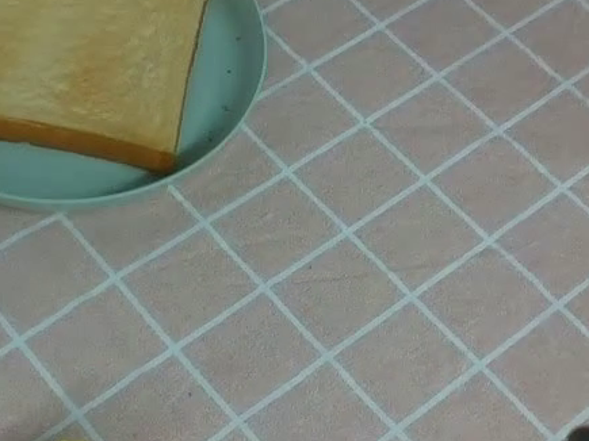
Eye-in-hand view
1. Has the spot at x=286, y=397 got more than 63 cm of space between it and the camera?
(A) No
(B) Yes
A
2. i need the depth for the spot at x=33, y=72
(A) 54.5 cm
(B) 34.7 cm
A
3. What depth does the camera see the spot at x=416, y=372 at?
(A) 403.8 cm
(B) 51.4 cm
(C) 102.2 cm
(D) 203.2 cm
B
4. Need depth of the spot at x=244, y=436 from the camera.
(A) 10.6 cm
(B) 22.6 cm
(C) 48.4 cm
C
5. Along the viewing direction, how far away is the spot at x=238, y=217?
(A) 103.8 cm
(B) 54.8 cm
B
6. Quick check: how far is the spot at x=238, y=217 from the spot at x=416, y=372?
(A) 10.4 cm
(B) 6.7 cm
A
7. If I'm looking through this camera, how far away is the spot at x=149, y=326?
(A) 23.8 cm
(B) 50.6 cm
B
8. Tell me how far into the scene the spot at x=267, y=356 sits, measured from the camera.
(A) 95.4 cm
(B) 50.8 cm
B
